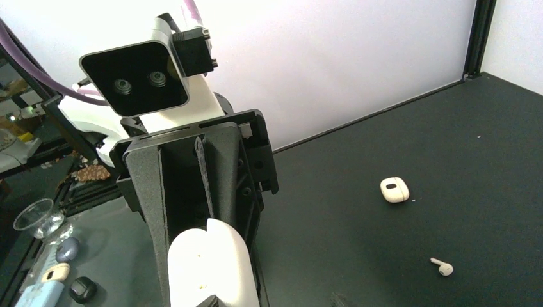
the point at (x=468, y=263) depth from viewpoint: 0.411 metres
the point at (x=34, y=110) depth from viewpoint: 0.977 metres
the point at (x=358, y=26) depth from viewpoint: 0.651 metres
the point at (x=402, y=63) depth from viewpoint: 0.735 metres
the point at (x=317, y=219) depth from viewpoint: 0.543 metres
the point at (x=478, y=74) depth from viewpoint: 0.773 metres
